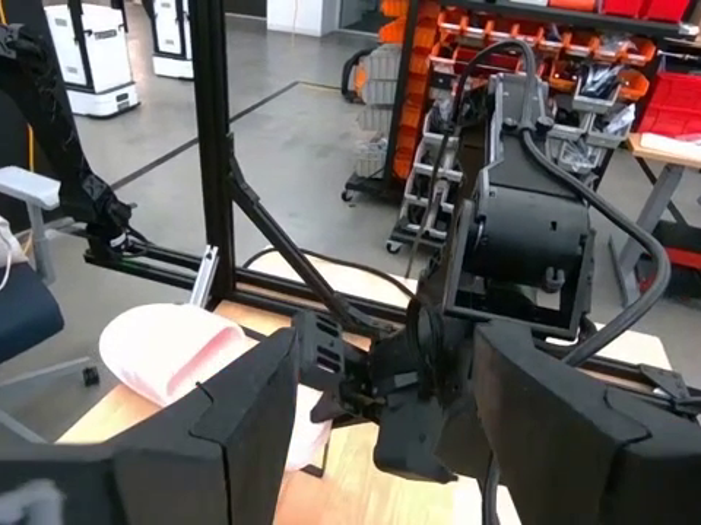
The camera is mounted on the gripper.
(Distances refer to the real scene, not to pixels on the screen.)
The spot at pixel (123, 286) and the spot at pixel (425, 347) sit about 6.8 ft from each other.
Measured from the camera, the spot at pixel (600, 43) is 6.3 ft away.
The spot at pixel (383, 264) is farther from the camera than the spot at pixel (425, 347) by 6.8 ft.
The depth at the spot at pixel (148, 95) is 14.2 ft.
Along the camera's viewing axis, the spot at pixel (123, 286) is 6.8 ft out.
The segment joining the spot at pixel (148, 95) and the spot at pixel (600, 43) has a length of 12.6 ft.
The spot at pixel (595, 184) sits 7.1 ft from the camera.
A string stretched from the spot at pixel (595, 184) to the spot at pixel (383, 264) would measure 3.4 ft.
